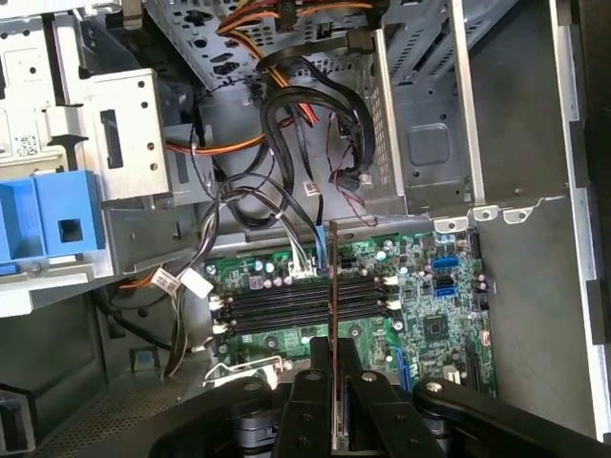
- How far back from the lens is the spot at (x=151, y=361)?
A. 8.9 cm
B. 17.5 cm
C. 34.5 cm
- C
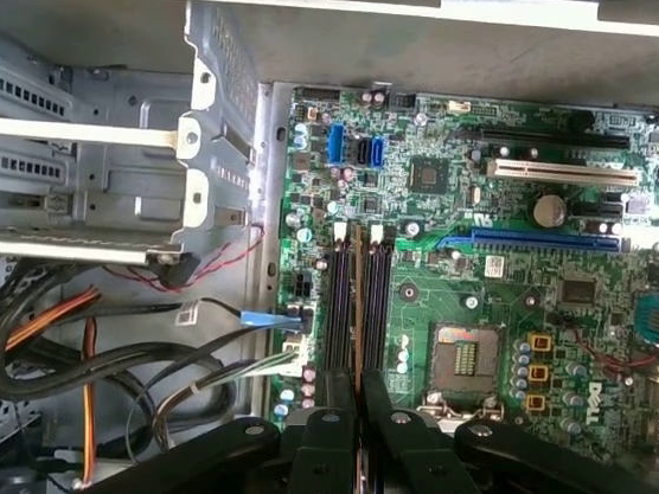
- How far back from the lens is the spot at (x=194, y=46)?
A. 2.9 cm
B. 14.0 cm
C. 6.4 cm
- B
